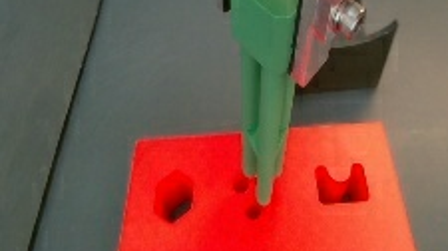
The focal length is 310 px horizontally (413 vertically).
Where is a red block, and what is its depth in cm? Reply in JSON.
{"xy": [333, 250], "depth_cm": 23.6}
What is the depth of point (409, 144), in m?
0.329
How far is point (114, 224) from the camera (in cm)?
30.5
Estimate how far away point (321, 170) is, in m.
0.271
